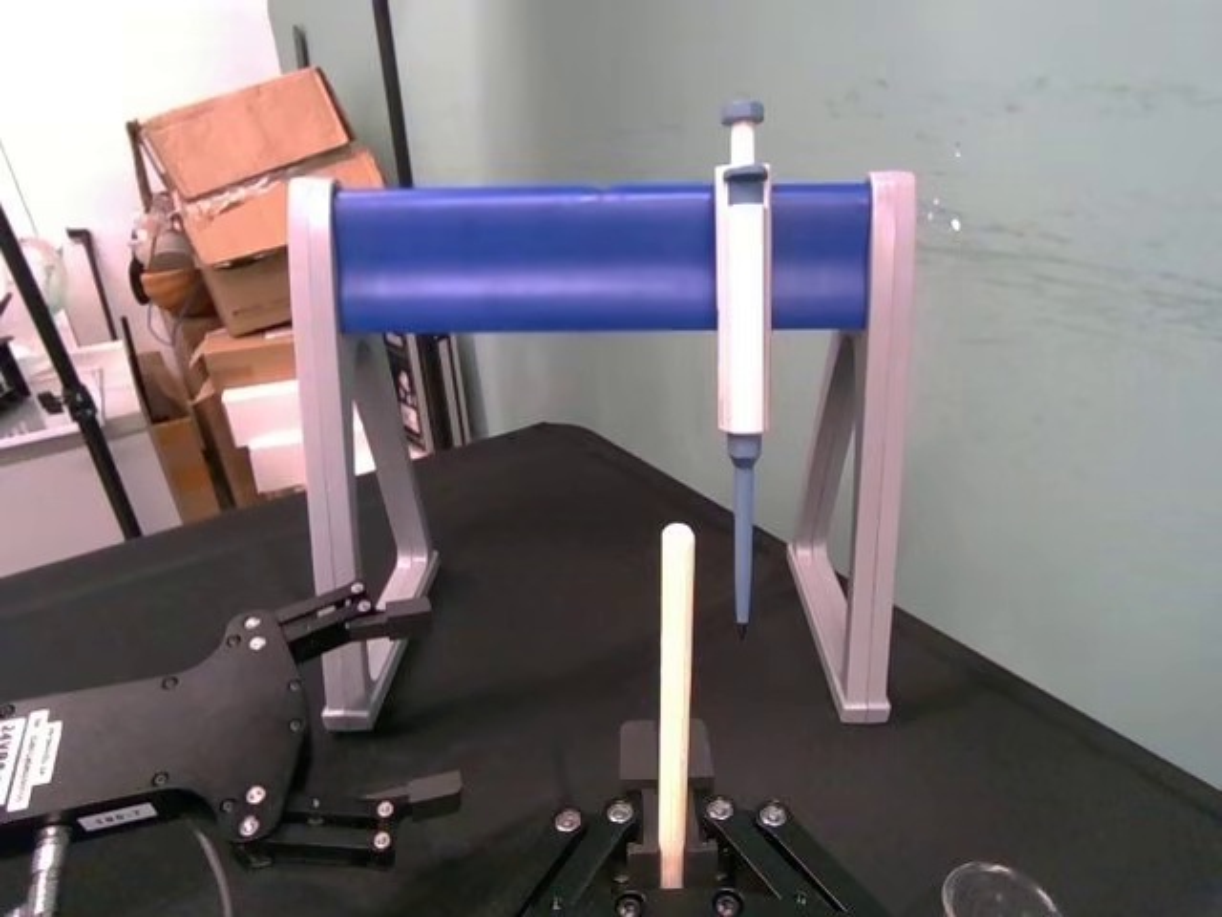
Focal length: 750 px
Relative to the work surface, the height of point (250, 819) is 0.107 meters.
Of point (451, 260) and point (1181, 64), point (1181, 64) is higher.
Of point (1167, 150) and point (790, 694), point (790, 694) is lower.
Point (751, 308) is 0.224 meters above the work surface.
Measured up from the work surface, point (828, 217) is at 0.256 meters.
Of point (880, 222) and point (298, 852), point (880, 222) is higher.
